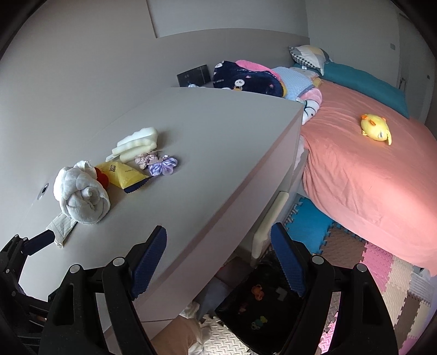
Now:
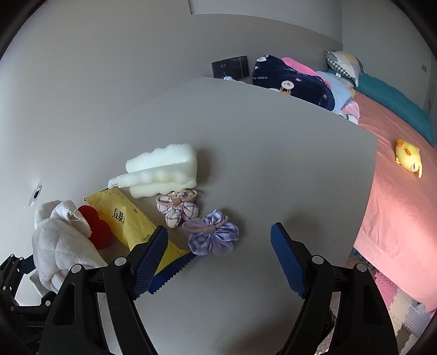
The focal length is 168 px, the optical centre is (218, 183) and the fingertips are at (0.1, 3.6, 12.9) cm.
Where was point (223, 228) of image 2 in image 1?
[167, 160]
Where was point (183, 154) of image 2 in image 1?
[149, 131]
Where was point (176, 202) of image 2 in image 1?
[145, 155]
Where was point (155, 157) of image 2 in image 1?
[134, 136]
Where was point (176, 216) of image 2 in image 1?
[145, 161]
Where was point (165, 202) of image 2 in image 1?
[139, 157]
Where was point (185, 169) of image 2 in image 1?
[150, 137]
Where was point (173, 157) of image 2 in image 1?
[143, 134]
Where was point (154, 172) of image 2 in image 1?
[133, 141]
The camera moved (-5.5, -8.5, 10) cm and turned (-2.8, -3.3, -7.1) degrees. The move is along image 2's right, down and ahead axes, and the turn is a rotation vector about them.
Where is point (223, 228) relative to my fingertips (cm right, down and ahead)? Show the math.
Same point in image 1: (167, 160)
Lens distortion: small
Without the rotation = (167, 160) rotated by (2.8, 3.3, 7.1) degrees = (181, 146)
Parallax in y = 146 - 228 = -82 px
Pixels from centre = 146 - 183 = -37 px
Depth = (focal length × move down - pixels from centre × move ahead) / parallax = (168 × (-8.5) - (-37) × 10) / (-82) = (-1428 - (-370)) / (-82) = -1058 / (-82) = 12.9 cm
Right of the camera = (x - centre x) × depth / focal length = (223 - 218) × 12.9 / 168 = 0.4 cm
Down from the camera = (y - centre y) × depth / focal length = (228 - 183) × 12.9 / 168 = 3.5 cm
Offset = (right, down, depth) - fingertips = (0.4, 3.5, 12.9) - (0.1, 3.6, 12.9) = (0.3, -0.1, 0.0) cm
Between the fingers? yes
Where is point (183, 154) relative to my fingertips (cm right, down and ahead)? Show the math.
Same point in image 1: (149, 131)
Lens distortion: too large to triangulate
Depth ≈ 16.0 cm
Right of the camera = (x - centre x) × depth / focal length = (183 - 218) × 16.0 / 168 = -3.3 cm
Down from the camera = (y - centre y) × depth / focal length = (154 - 183) × 16.0 / 168 = -2.8 cm
Offset = (right, down, depth) - fingertips = (-3.3, -2.8, 16.0) - (0.1, 3.6, 12.9) = (-3.4, -6.4, 3.1) cm
Between the fingers? no
